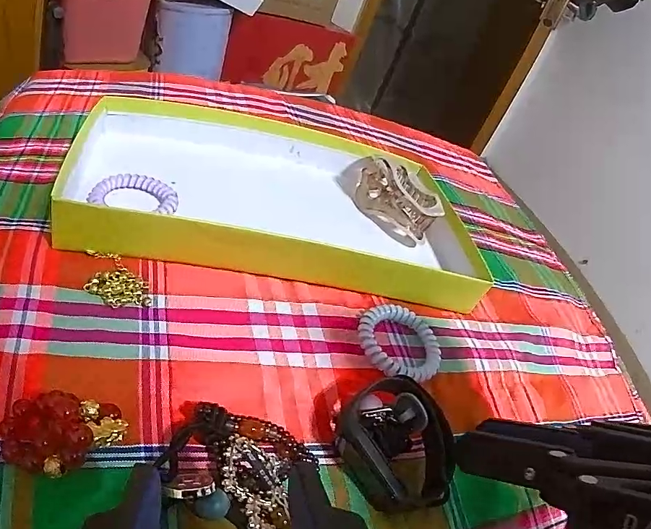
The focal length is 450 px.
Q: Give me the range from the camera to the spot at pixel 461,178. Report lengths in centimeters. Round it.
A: 52cm.
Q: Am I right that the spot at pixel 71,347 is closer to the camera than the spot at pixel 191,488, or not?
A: No.
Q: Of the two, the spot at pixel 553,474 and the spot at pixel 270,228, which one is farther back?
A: The spot at pixel 270,228.
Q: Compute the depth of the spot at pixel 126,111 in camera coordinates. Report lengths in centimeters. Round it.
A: 31cm.
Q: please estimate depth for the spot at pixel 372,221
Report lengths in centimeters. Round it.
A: 35cm.
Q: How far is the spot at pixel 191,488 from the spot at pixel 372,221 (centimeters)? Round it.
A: 25cm.
